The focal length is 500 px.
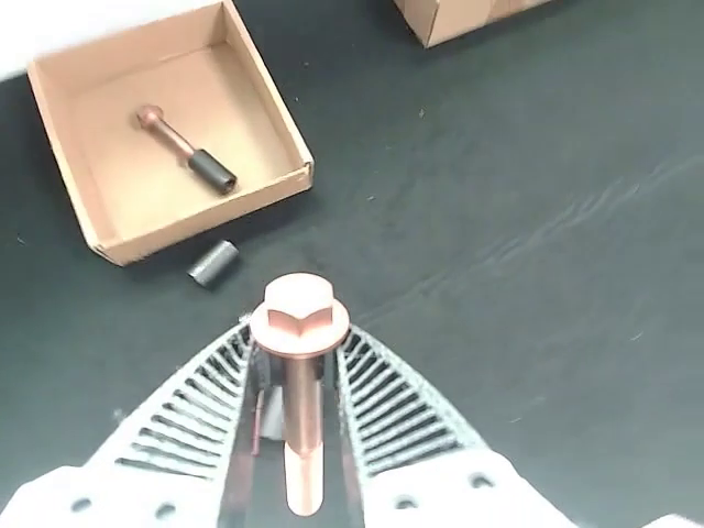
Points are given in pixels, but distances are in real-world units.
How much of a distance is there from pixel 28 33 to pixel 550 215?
50.3 centimetres

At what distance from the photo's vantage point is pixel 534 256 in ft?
1.304

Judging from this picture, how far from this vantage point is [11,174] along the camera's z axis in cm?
44.3

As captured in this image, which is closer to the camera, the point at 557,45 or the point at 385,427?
the point at 385,427

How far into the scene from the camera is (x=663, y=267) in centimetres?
39.1

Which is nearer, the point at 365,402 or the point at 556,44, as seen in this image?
the point at 365,402

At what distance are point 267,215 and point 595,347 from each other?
0.901 ft

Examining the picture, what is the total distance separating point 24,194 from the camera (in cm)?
43.3

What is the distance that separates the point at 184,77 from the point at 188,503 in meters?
0.485

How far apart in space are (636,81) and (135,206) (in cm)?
47.8

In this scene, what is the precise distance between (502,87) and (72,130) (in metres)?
0.397

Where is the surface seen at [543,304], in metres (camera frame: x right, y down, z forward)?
(0.145, 0.033, 0.379)

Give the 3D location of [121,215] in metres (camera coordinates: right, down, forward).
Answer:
(-0.193, -0.038, 0.414)

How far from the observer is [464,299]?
38.2cm

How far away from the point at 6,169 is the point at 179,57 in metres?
0.191

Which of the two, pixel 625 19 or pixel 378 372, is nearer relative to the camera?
pixel 378 372

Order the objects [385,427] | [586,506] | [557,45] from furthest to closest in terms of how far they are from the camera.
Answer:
[557,45] > [586,506] > [385,427]

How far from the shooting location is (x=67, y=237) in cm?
41.3

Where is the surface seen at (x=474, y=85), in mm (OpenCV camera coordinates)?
(117, -170, 482)

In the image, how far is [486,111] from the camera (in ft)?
1.531

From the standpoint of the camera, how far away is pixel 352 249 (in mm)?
404

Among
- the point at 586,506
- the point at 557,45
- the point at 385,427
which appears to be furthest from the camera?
the point at 557,45

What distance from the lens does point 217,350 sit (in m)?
0.117
